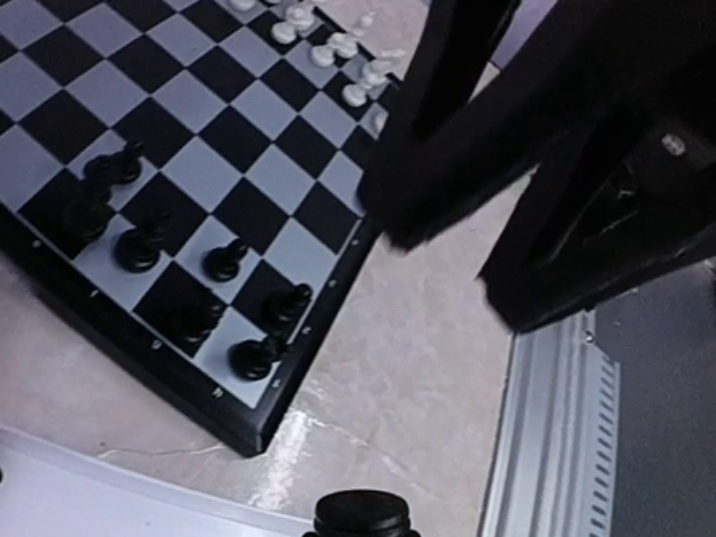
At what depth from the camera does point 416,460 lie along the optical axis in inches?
11.35

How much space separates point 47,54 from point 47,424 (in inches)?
6.81

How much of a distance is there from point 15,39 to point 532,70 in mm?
263

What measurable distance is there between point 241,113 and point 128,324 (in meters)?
0.14

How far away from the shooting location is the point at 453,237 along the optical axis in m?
0.39

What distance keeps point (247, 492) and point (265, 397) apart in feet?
0.14

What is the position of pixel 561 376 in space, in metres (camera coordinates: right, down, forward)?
(0.148, 0.078, 0.392)

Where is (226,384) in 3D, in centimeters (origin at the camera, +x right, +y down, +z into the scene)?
(-5.4, 4.8, 22.7)

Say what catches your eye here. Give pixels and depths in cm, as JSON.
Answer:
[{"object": "small black pawn", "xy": [360, 523], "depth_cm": 8.2}]

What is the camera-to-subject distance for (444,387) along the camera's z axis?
322 mm

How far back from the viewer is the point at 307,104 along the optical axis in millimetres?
327

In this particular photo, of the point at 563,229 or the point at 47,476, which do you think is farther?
the point at 47,476

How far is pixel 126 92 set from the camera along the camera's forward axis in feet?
0.83

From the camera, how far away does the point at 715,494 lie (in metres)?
0.48

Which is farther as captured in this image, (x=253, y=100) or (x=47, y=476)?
(x=253, y=100)

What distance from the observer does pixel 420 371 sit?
0.32m

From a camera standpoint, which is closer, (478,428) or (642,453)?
(478,428)

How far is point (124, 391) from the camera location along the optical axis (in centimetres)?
21.6
